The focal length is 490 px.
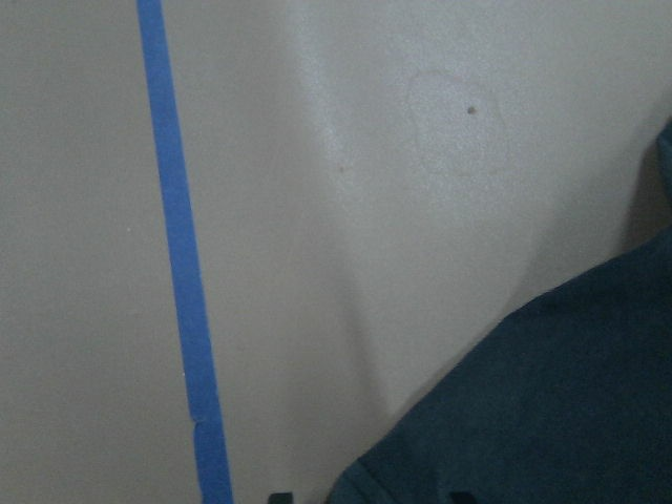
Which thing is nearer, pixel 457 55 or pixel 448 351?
pixel 448 351

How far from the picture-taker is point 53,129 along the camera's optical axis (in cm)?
18.2

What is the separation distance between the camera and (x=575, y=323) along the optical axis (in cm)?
17.8

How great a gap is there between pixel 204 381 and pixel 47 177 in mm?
94

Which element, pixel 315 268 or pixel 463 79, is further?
pixel 463 79

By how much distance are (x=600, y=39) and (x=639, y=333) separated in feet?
0.422

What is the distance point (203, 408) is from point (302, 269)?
0.191ft

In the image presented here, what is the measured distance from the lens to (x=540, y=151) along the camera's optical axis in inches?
7.77

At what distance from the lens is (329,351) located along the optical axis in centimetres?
17.1

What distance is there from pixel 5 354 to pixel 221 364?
7.1 cm

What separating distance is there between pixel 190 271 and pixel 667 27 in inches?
9.17

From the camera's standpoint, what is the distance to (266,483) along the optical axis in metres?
0.159

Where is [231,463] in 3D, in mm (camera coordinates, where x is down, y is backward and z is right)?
(68, -159, -34)

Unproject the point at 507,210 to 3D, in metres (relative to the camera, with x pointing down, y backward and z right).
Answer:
(-0.017, -0.190, 0.066)

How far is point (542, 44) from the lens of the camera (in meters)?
0.210

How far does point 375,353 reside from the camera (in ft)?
0.565

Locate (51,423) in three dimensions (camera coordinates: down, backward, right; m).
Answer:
(0.055, -0.158, -0.092)

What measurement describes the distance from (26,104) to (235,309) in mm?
112

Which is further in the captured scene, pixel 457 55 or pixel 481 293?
pixel 457 55

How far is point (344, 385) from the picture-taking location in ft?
0.553

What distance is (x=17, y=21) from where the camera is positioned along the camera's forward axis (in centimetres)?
19.2
